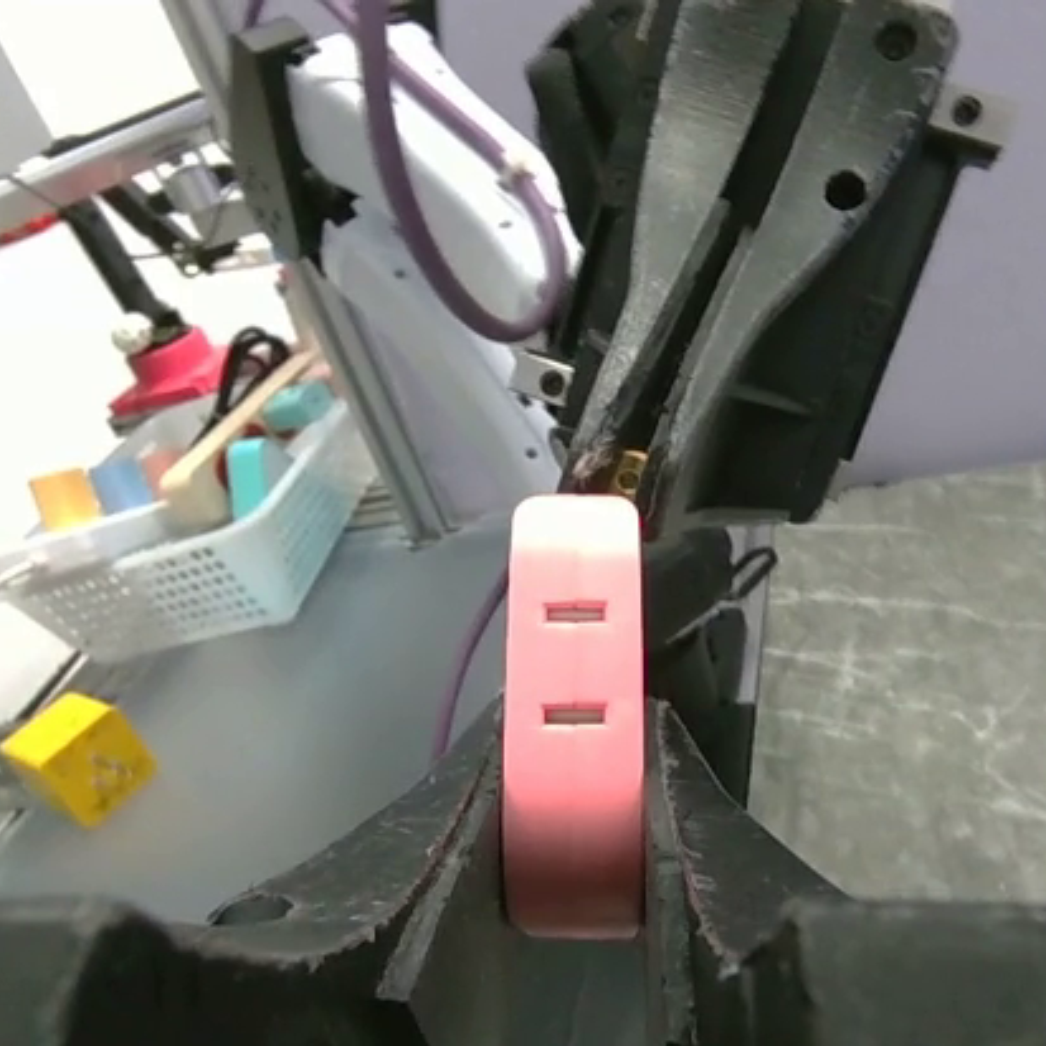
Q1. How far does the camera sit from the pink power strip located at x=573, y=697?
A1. 12.5 cm

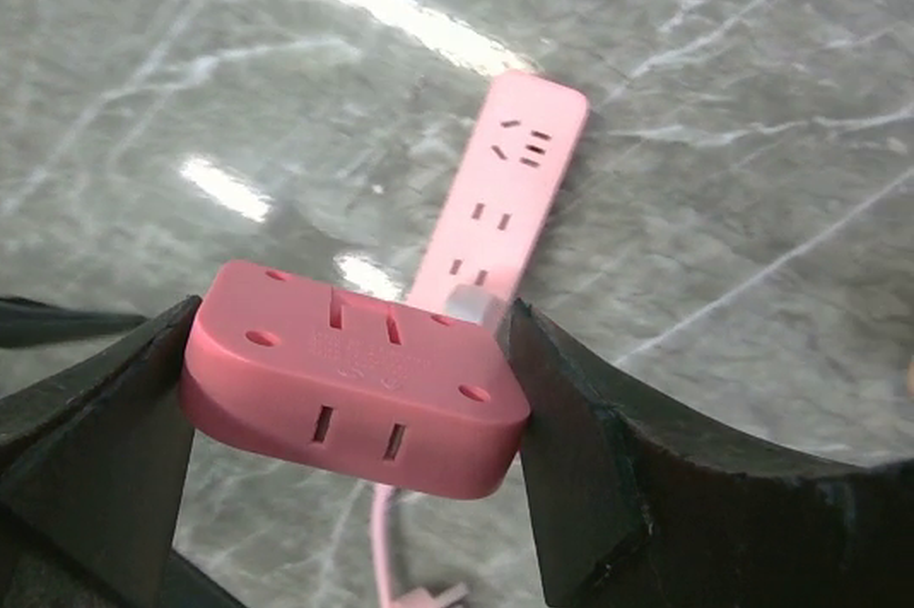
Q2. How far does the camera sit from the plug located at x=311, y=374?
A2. 10.9 cm

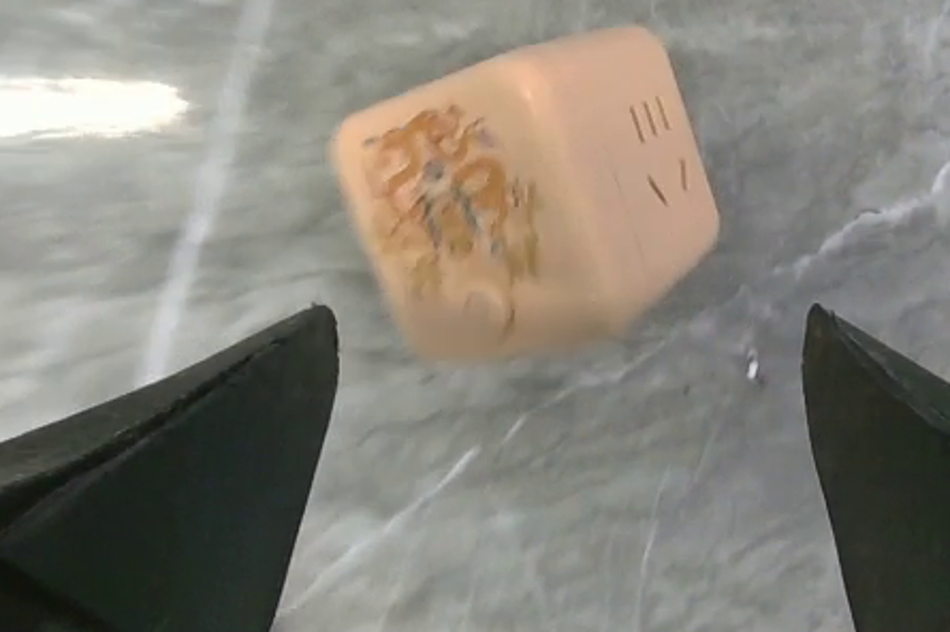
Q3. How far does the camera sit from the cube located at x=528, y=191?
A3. 15.2 cm

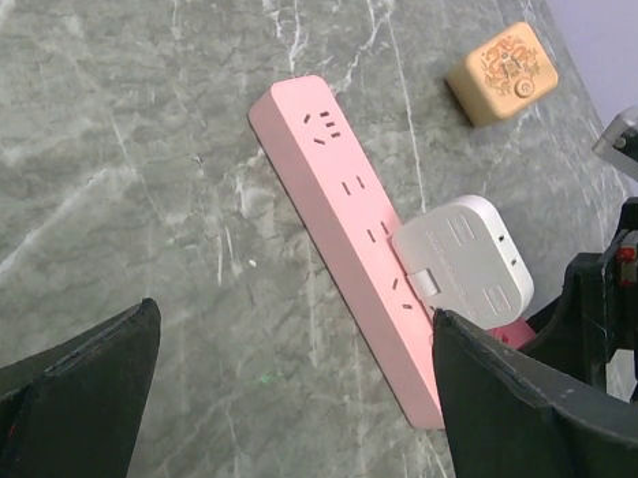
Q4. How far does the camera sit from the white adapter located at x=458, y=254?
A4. 25.9 cm

